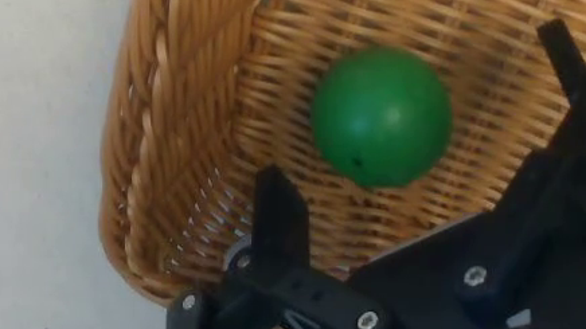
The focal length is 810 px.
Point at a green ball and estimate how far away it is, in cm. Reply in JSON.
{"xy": [383, 116], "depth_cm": 24.8}
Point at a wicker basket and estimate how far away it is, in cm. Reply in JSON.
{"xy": [184, 93], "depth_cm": 24.3}
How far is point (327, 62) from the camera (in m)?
0.271
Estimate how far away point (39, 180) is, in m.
0.320
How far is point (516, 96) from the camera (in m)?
0.278
